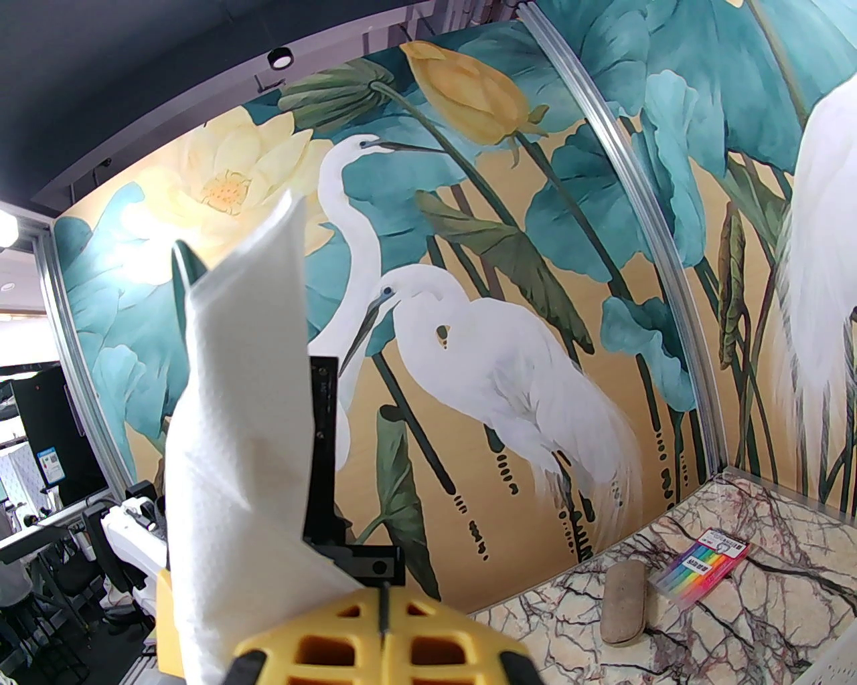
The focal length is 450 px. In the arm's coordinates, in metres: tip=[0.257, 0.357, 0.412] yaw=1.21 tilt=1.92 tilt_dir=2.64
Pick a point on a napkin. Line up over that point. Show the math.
Napkin: at (239, 441)
Where the gripper would land: (397, 569)
Offset right in the picture ≈ -0.014 m
Offset up in the picture ≈ -0.010 m (measured in the arm's xy plane; from this camera angle, the point appears above the landing spot)
Picture right, in the arm's axes = (cos(yaw), sin(yaw)) = (cos(1.21), sin(1.21)) = (0.353, 0.936)
Picture up, in the arm's axes = (-sin(yaw), cos(yaw)) = (-0.936, 0.353)
Move = offset right × picture right + offset up × picture up = -0.014 × (0.353, 0.936) + (-0.010) × (-0.936, 0.353) = (0.004, -0.017) m
Target = tip + move = (0.257, 0.357) + (0.004, -0.017) = (0.261, 0.340) m
Distance to move = √(0.004² + (-0.017)²) = 0.017 m
Already lined up (within 0.02 m)? 0.017 < 0.02, so yes
